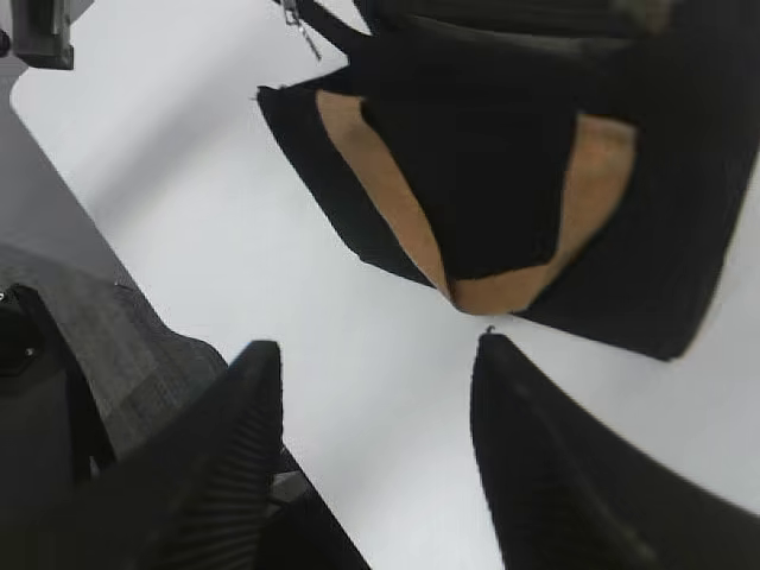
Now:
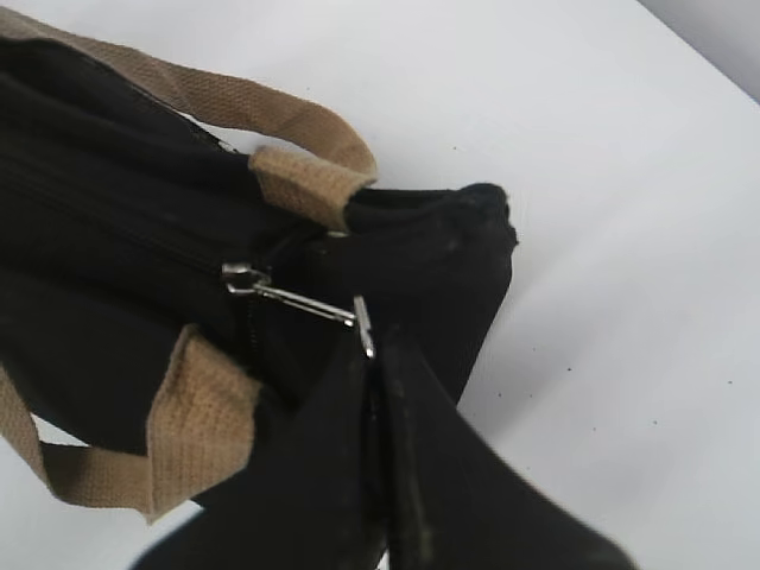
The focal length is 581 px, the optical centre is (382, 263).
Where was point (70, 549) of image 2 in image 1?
[458, 373]
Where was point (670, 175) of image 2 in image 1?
out of view
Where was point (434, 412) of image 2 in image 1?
on the gripper
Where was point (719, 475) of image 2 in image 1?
out of view
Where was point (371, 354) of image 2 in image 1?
on the gripper
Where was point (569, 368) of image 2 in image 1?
out of view
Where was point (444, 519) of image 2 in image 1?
on the gripper
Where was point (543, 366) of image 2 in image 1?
out of view
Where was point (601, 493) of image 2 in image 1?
out of view
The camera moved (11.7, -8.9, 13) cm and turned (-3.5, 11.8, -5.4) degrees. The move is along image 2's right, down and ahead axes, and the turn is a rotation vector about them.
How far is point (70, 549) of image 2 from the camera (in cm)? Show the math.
In image 1: (458, 373)
Lens distortion: small
Without the rotation = (458, 373) rotated by (3.5, -11.8, 5.4) degrees = (329, 337)
Shift in x = 329 − 70 = 259 px
Pixels from centre = 329 − 382 = -53 px
Depth = (focal length × move right − pixels from centre × move ahead) / shift = (581 × 11.7 − (-53) × 13) / 259 = (6797.7 − (-689)) / 259 = 7486.7 / 259 = 28.9 cm
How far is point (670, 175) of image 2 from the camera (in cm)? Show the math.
In image 1: out of view, so can't triangulate
Depth ≈ 30.4 cm
